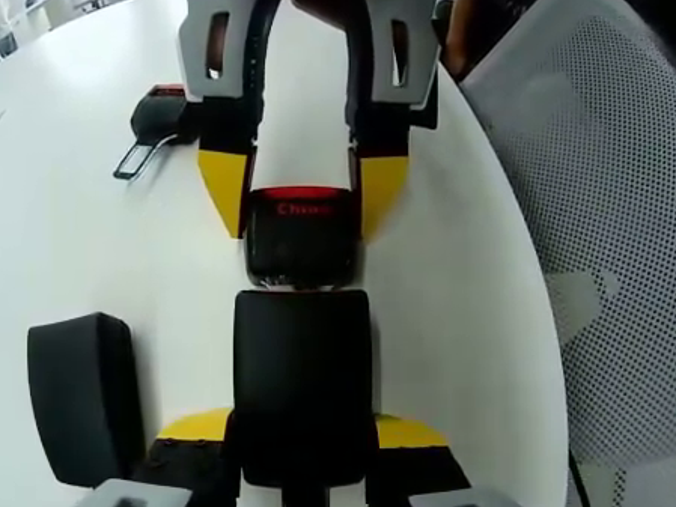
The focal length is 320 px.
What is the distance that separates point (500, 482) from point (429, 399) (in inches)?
2.61

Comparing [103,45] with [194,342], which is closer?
[194,342]

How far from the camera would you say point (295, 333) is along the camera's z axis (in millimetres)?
109

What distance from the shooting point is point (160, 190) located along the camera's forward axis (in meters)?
0.17

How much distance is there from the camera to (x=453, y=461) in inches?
2.76

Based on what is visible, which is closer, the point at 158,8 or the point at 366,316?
the point at 366,316

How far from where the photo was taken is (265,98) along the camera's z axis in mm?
219

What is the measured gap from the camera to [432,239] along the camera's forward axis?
176 millimetres

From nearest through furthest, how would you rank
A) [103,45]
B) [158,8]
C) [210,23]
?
1. [210,23]
2. [103,45]
3. [158,8]

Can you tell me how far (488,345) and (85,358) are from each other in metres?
0.19

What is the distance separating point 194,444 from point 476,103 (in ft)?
1.06

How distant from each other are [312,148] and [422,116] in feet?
0.28

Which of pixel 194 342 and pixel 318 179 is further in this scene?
pixel 318 179

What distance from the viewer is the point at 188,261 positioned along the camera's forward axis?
152 millimetres

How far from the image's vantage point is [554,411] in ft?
0.45

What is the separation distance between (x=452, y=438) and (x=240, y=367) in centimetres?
10.5

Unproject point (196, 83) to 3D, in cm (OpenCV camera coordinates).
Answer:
(-5.5, -7.0, 10.7)

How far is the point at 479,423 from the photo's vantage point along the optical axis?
132 millimetres

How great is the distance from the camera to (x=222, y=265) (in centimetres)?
15.3

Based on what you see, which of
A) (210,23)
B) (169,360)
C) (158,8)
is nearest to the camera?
(210,23)

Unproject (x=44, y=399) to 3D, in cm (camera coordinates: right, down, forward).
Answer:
(-12.2, 6.2, 8.1)

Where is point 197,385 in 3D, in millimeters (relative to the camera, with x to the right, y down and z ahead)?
(-62, 60, 125)

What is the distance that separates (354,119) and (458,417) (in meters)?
0.14
